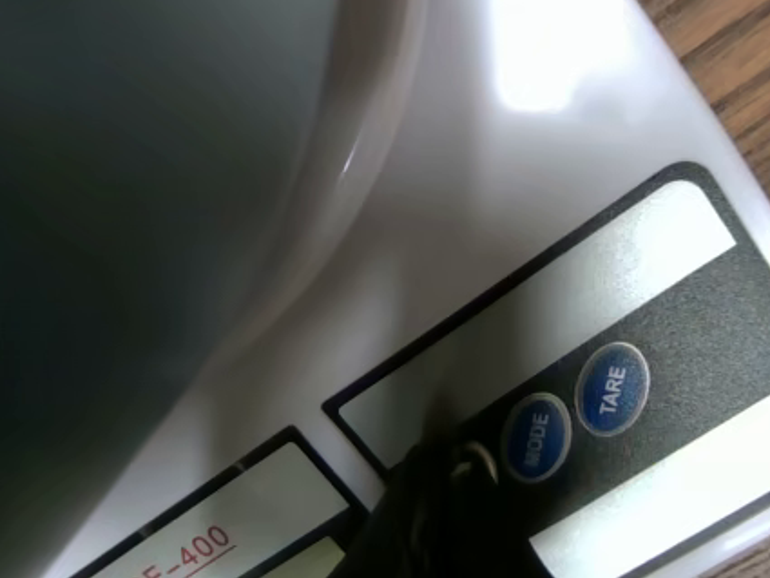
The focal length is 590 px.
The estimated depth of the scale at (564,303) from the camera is 0.088 meters.
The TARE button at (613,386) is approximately 0.011 meters in width.
